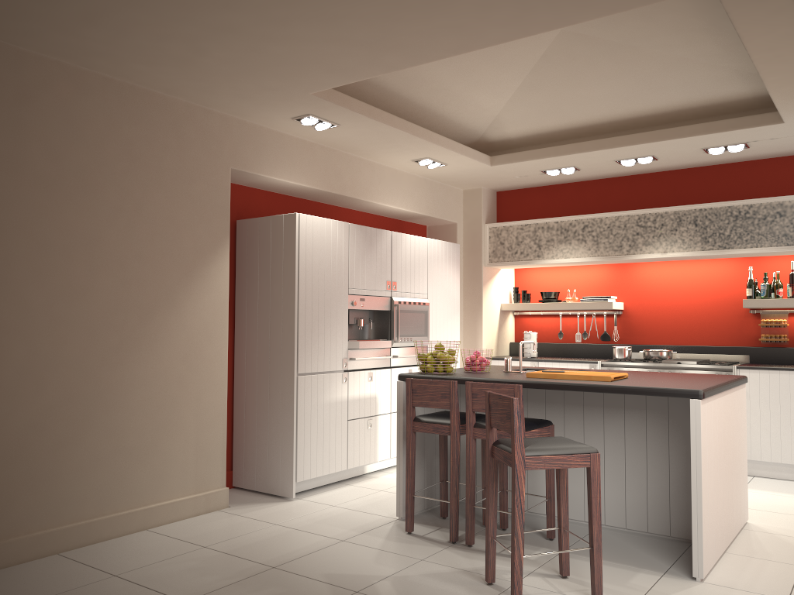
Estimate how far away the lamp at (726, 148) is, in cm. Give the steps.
Endpoints: (705, 152), (749, 146)
Actual span ≈ 39.8 cm
Apparent span = √((749 − 705)² + (152 − 146)²) = 44 px
Focal length ≈ 690 px
Depth = focal length × actual span ÷ apparent span = 690 × 39.8 ÷ 44 = 624.1 cm
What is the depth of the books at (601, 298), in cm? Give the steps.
Endpoints: (581, 298), (617, 297)
Actual span ≈ 41.0 cm
Apparent span = √((617 − 581)² + (298 − 297)²) = 36 px
Depth = focal length × actual span ÷ apparent span = 690 × 41.0 ÷ 36 = 785.8 cm
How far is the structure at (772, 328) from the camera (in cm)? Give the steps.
Endpoints: (774, 310), (774, 343)
Actual span ≈ 33.2 cm
Apparent span = 343 − 310 = 33 px
Depth = focal length × actual span ÷ apparent span = 690 × 33.2 ÷ 33 = 694.2 cm
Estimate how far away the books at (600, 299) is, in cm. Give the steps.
Endpoints: (581, 299), (616, 298)
Actual span ≈ 40.1 cm
Apparent span = √((616 − 581)² + (299 − 298)²) = 35 px
Depth = focal length × actual span ÷ apparent span = 690 × 40.1 ÷ 35 = 790.5 cm
